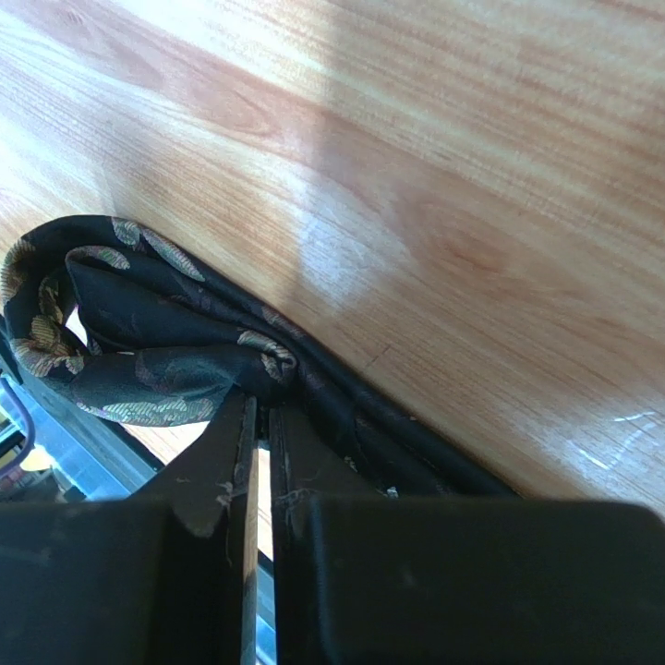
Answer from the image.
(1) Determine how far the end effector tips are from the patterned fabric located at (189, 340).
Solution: Something like 2.4 cm.
